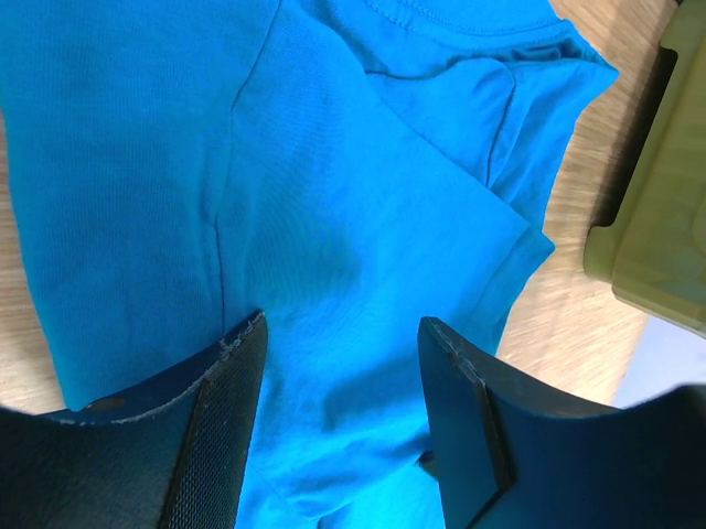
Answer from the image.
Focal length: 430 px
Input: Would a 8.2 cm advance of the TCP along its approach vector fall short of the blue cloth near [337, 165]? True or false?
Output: False.
